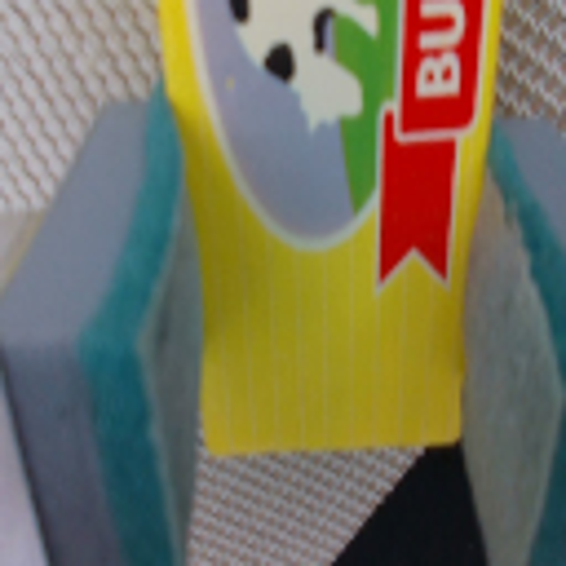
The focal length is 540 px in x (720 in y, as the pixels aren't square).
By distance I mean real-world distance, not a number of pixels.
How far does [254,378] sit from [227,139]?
0.021 metres

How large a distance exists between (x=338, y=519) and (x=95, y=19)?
74 millimetres

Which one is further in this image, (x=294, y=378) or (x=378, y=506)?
(x=378, y=506)

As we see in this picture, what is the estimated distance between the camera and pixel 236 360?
61 mm

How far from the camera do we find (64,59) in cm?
7.5

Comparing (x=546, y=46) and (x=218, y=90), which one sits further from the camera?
(x=546, y=46)

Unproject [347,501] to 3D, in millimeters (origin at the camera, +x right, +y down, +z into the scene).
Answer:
(12, 29, 99)

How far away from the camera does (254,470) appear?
97mm

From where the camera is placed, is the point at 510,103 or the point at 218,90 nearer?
the point at 218,90

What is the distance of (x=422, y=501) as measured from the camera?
9.7 centimetres

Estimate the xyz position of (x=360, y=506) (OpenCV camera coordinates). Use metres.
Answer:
(0.014, 0.030, 0.099)

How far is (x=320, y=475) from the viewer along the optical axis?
0.318 feet

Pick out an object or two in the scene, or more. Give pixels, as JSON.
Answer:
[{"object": "yellow pack", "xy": [311, 333]}]

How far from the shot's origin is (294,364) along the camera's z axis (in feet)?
0.199

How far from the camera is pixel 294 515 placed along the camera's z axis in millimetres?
100

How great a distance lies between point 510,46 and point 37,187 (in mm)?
68

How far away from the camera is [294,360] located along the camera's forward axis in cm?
6.1
